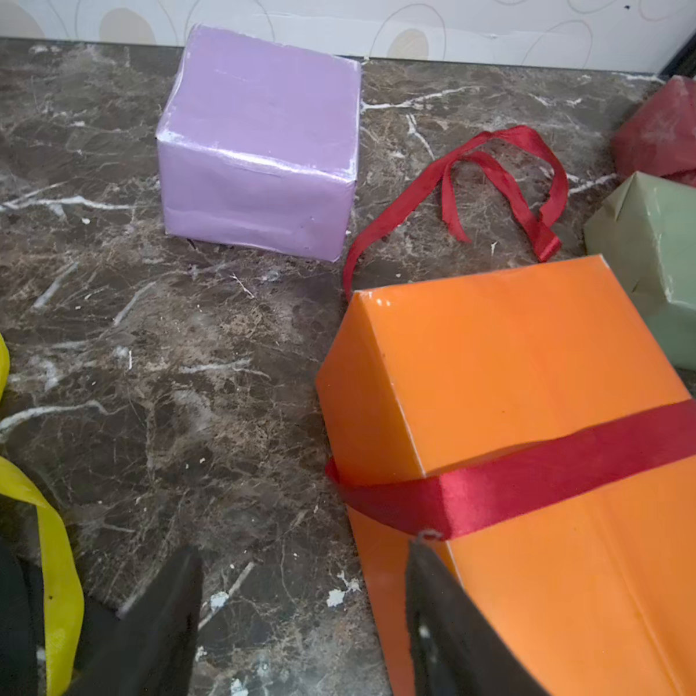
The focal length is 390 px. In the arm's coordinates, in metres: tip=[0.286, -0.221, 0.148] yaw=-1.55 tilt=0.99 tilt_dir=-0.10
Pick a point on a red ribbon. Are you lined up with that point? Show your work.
Red ribbon: pixel (447, 506)
Spot straight below the gripper: (257, 574)
Error right in the image ≈ 0.055 m
Error up in the image ≈ 0.019 m
Image right, in the arm's axes = (cos(yaw), sin(yaw)) = (cos(-1.55), sin(-1.55)) = (0.021, -1.000)
Image up, in the arm's axes = (-sin(yaw), cos(yaw)) = (1.000, 0.021)
Move = error right · image right + error up · image up = 0.055 · (0.021, -1.000) + 0.019 · (1.000, 0.021) = (0.020, -0.055) m
Goal = tip + move = (0.286, -0.221) + (0.020, -0.055) = (0.306, -0.276) m
Length of the move = √(0.020² + (-0.055)²) = 0.059 m
Lined up (within 0.02 m)? 0.059 ≥ 0.02, so no
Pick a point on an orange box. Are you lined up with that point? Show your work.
Orange box: pixel (644, 588)
Spot straight below the gripper: (257, 574)
Error right in the image ≈ 0.123 m
Error up in the image ≈ -0.006 m
Image right, in the arm's axes = (cos(yaw), sin(yaw)) = (cos(-1.55), sin(-1.55)) = (0.021, -1.000)
Image up, in the arm's axes = (-sin(yaw), cos(yaw)) = (1.000, 0.021)
Move = error right · image right + error up · image up = 0.123 · (0.021, -1.000) + (-0.006) · (1.000, 0.021) = (-0.003, -0.123) m
Goal = tip + move = (0.286, -0.221) + (-0.003, -0.123) = (0.283, -0.344) m
Length of the move = √((-0.003)² + (-0.123)²) = 0.123 m
Lined up (within 0.02 m)? 0.123 ≥ 0.02, so no
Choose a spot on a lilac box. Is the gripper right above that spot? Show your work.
Lilac box: pixel (257, 131)
Spot straight below the gripper: (257, 574)
Error right in the image ≈ -0.018 m
Error up in the image ≈ 0.237 m
Image right, in the arm's axes = (cos(yaw), sin(yaw)) = (cos(-1.55), sin(-1.55)) = (0.021, -1.000)
Image up, in the arm's axes = (-sin(yaw), cos(yaw)) = (1.000, 0.021)
Move = error right · image right + error up · image up = -0.018 · (0.021, -1.000) + 0.237 · (1.000, 0.021) = (0.237, 0.023) m
Goal = tip + move = (0.286, -0.221) + (0.237, 0.023) = (0.523, -0.198) m
Length of the move = √(0.237² + 0.023²) = 0.238 m
Lined up (within 0.02 m)? 0.238 ≥ 0.02, so no
